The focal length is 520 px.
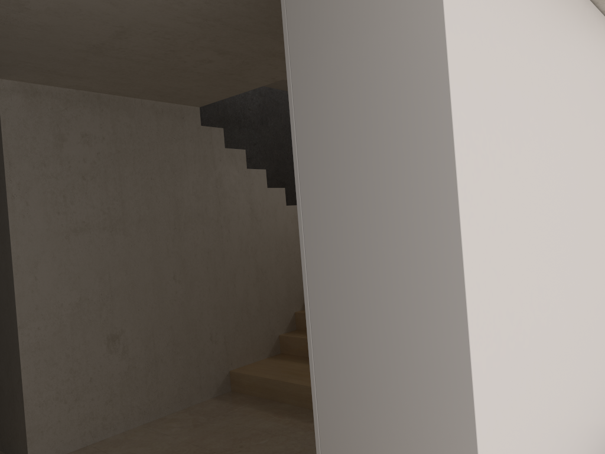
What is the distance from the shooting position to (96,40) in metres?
2.84

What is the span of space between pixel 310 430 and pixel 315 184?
2.40 m

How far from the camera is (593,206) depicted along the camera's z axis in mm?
2584

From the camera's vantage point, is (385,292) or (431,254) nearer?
(431,254)

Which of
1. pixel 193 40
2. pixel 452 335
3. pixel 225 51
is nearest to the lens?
pixel 452 335

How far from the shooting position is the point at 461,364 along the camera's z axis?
57.8 inches

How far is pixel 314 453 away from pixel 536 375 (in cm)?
182

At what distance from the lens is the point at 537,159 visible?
198 centimetres

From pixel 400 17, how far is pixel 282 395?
11.0 ft

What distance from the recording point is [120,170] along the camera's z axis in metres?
3.95

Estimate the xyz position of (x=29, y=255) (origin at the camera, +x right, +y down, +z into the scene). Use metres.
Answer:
(-1.78, 0.18, 3.43)

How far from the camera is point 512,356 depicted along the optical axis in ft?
5.51

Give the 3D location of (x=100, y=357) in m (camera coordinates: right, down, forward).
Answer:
(-1.45, 0.93, 3.75)

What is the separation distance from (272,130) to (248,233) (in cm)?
192

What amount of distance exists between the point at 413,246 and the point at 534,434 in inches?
32.9

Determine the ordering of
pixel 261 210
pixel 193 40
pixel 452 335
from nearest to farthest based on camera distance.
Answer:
pixel 452 335
pixel 193 40
pixel 261 210

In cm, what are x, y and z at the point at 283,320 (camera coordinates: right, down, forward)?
(-19, 92, 517)

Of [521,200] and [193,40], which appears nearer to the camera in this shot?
[521,200]

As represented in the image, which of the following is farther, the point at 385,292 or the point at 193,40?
the point at 193,40

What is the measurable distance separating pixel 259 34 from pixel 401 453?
228cm

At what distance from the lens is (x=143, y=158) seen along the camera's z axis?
13.5 feet

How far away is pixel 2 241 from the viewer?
344 cm

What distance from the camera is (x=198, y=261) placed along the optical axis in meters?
4.44
